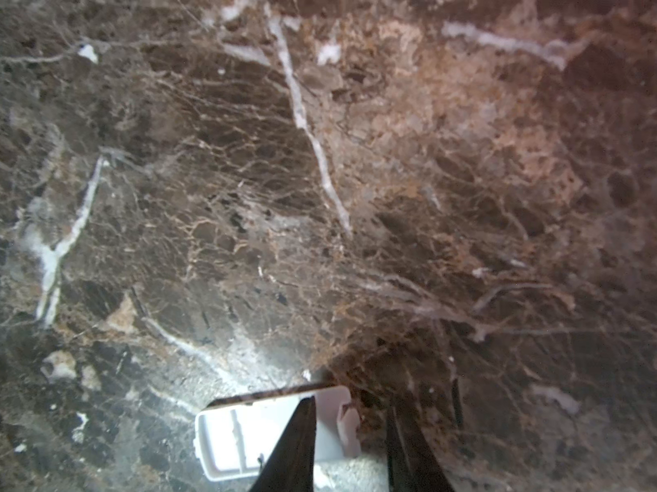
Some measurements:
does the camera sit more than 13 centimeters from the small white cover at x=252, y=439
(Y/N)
N

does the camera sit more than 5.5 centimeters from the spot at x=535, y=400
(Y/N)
Y

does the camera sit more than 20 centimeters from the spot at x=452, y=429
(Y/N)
N

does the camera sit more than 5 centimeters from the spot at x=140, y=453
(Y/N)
Y

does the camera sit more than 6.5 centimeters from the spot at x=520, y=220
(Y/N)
Y

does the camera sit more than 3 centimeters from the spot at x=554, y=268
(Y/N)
Y

